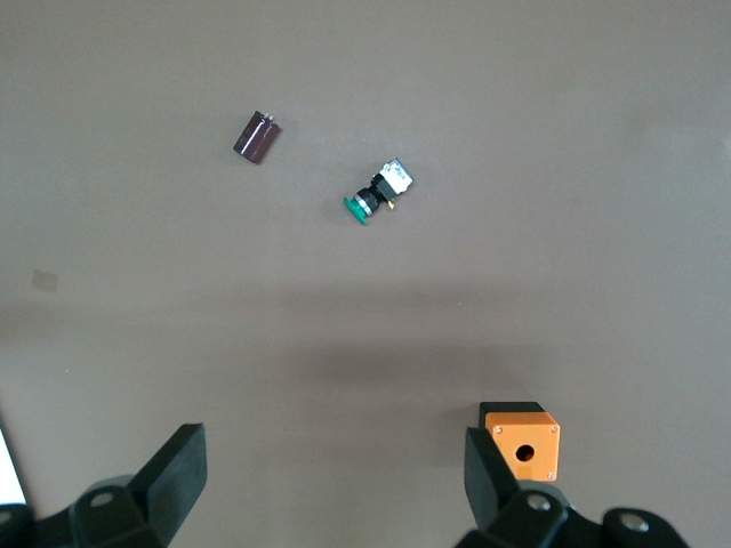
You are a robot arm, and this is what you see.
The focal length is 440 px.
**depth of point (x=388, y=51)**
Approximately 0.502 meters.

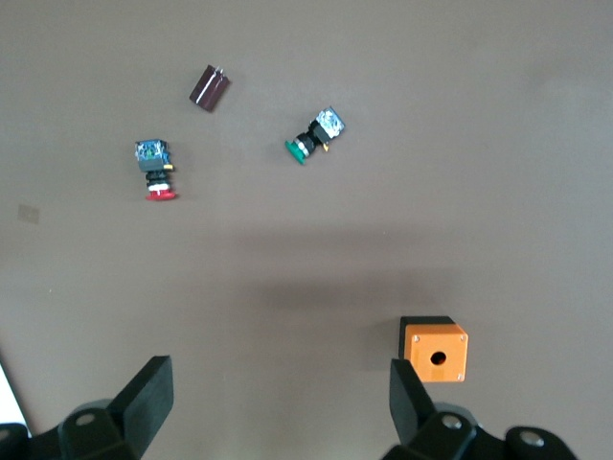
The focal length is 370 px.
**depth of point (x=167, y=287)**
Approximately 0.549 meters.

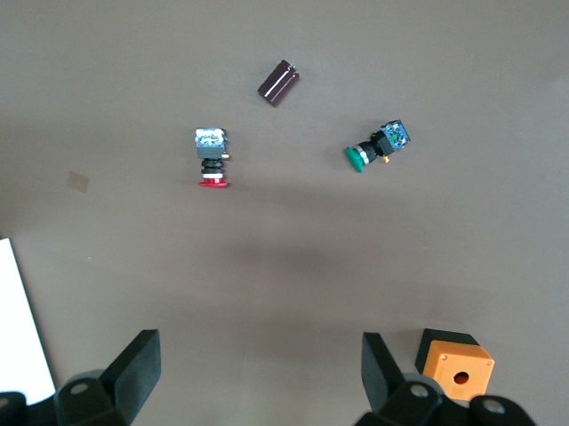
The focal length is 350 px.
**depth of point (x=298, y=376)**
Approximately 0.557 meters.

